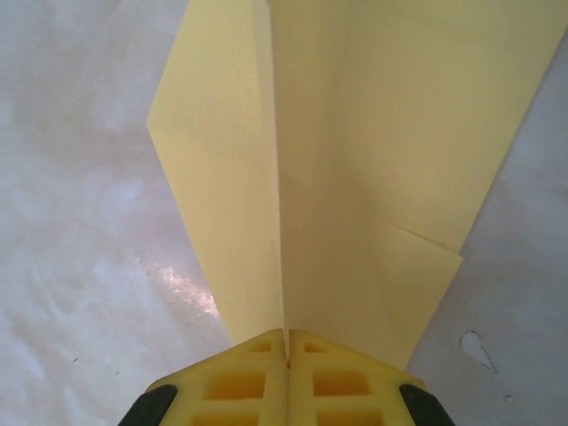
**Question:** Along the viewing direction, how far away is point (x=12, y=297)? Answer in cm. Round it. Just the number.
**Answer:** 12

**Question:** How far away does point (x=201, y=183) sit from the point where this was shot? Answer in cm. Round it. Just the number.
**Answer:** 10

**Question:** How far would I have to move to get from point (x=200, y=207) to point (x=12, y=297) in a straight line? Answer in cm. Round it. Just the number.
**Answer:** 8

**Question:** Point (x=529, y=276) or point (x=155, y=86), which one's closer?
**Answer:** point (x=529, y=276)

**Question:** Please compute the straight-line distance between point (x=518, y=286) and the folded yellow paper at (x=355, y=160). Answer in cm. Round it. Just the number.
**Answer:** 5

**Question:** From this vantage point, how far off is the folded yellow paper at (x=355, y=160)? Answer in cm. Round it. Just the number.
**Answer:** 9

